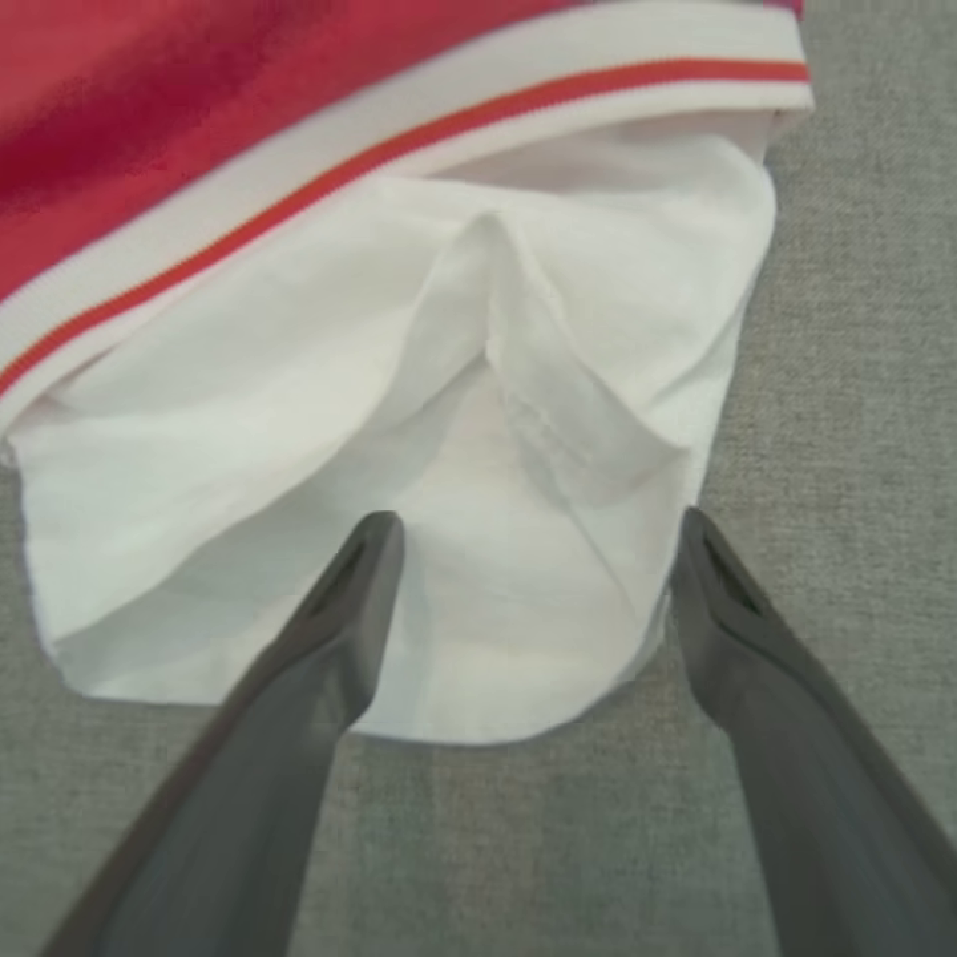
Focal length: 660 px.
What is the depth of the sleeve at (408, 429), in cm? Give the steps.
Actual size ≈ 12.1 cm
Edges: (32, 597), (752, 277)
Size in the image = sqrt((752 - 32)^2 + (597 - 277)^2) = 788 px
Distance from the camera = focal length * actual size / size in the image = 660 * 12.1 / 788 = 10.1 cm
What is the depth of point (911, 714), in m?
0.106
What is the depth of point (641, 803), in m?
0.106
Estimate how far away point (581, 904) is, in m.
0.105
